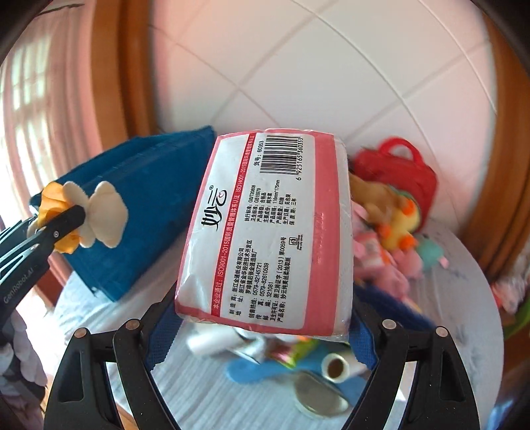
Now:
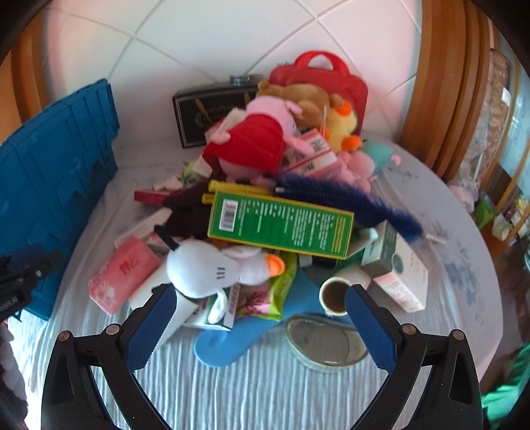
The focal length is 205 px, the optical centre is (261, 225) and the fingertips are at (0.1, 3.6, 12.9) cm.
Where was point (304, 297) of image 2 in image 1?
[315, 360]
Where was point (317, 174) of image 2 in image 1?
[358, 274]
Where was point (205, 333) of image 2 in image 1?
[240, 359]
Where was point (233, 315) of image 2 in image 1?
[264, 355]
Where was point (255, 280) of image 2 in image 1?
[287, 339]
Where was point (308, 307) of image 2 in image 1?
[314, 368]
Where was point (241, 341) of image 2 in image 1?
[261, 373]
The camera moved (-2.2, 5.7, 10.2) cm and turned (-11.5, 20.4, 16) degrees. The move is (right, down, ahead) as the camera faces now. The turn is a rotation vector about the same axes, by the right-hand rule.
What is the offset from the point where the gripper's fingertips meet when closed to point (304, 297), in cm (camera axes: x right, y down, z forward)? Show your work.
Same point in image 1: (315, 360)
Lens distortion: too large to triangulate
Depth ≈ 25.0 cm
Right of the camera ≈ 5.5 cm
Down from the camera ≈ 9.3 cm
Offset = (right, down, depth) - fingertips = (5.5, 9.3, 25.0) - (0.1, 3.6, 12.9) = (5.4, 5.7, 12.1) cm
Is that point where the fingertips would close? no
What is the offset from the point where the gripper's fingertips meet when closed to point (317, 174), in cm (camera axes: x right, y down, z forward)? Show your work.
Same point in image 1: (358, 274)
Lens distortion: too large to triangulate
Depth ≈ 31.5 cm
Right of the camera ≈ 8.9 cm
Down from the camera ≈ -8.2 cm
Offset = (right, down, depth) - fingertips = (8.9, -8.2, 31.5) - (0.1, 3.6, 12.9) = (8.8, -11.8, 18.6) cm
Is that point where the fingertips would close? no
